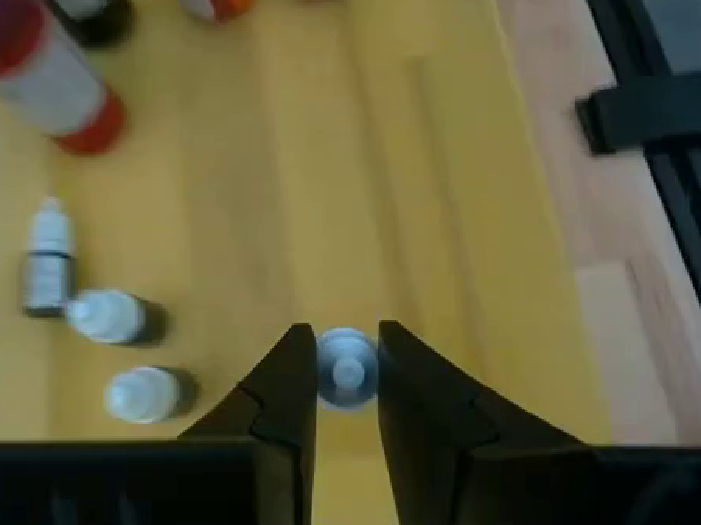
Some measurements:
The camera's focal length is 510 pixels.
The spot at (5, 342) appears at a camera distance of eight inches.
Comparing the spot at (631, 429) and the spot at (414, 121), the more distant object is the spot at (414, 121).
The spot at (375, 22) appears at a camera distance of nine inches.
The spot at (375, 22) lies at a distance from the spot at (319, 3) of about one inch.
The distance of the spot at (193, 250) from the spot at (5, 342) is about three inches.
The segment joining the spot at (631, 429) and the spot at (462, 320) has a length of three inches.
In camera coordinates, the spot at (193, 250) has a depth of eight inches.
